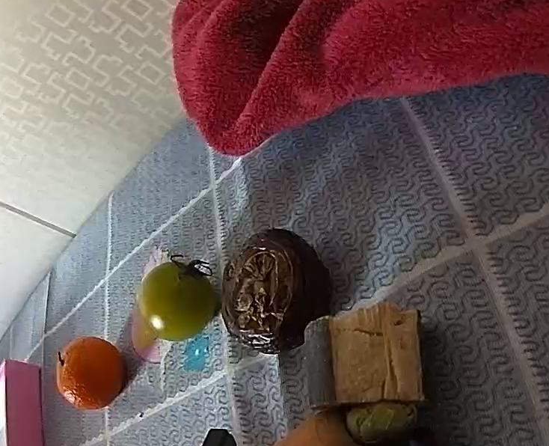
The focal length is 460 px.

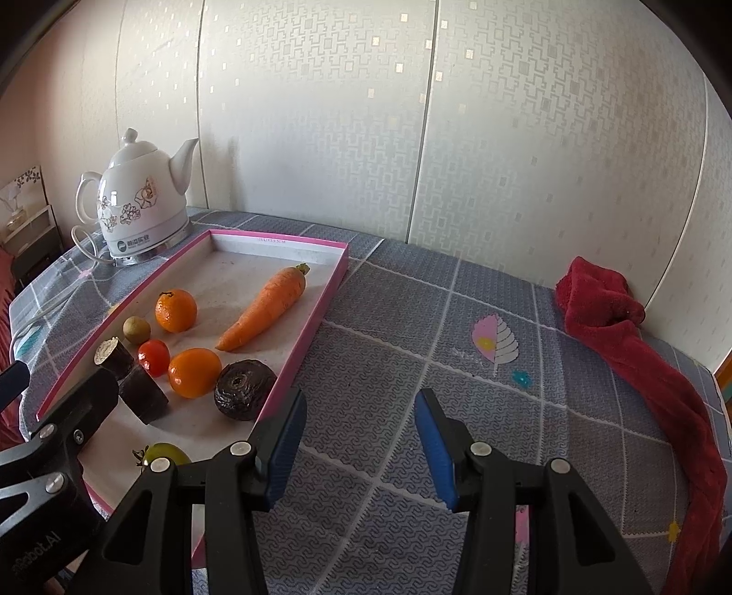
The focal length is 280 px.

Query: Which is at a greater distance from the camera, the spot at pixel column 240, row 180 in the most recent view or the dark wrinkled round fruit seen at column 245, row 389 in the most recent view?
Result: the spot at pixel column 240, row 180 in the most recent view
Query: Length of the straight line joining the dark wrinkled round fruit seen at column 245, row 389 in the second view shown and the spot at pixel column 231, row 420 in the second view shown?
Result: ~2.9 cm
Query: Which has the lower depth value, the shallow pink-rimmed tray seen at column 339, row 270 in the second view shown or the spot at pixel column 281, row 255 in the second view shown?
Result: the shallow pink-rimmed tray seen at column 339, row 270 in the second view shown
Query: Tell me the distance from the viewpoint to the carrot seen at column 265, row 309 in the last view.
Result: ~21.7 cm
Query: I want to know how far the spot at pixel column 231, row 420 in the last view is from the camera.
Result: ~16.4 cm
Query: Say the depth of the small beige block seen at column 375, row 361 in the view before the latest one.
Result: ~11.0 cm
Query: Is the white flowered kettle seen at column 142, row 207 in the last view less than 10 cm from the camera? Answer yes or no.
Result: no
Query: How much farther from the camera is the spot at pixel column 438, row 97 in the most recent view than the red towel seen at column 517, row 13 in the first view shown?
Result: 12.3 cm
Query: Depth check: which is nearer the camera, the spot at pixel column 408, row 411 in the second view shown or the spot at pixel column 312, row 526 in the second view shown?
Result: the spot at pixel column 312, row 526 in the second view shown
